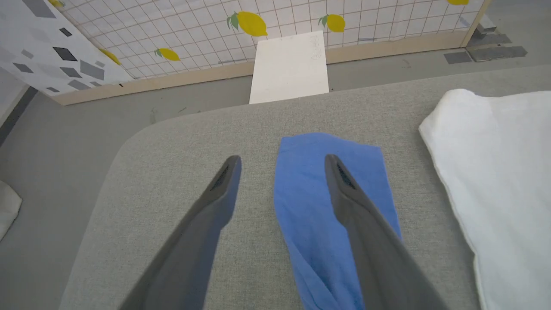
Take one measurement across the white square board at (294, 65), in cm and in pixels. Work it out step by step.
True size ≈ 22.0 cm
Opposite edges: (253, 72), (325, 61)
Size in pixels = √((325 − 253)² + (72 − 61)²) = 73 px
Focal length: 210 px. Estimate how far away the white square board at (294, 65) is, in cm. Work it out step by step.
Distance from the camera = focal length × true size / size in pixels = 210 × 22.0 / 73 = 63.3 cm
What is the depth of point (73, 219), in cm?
75.7
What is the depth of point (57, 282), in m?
0.66
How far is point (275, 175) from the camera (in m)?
0.23
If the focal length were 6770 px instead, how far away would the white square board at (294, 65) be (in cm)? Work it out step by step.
Distance from the camera = focal length × true size / size in pixels = 6770 × 22.0 / 73 = 2040.3 cm
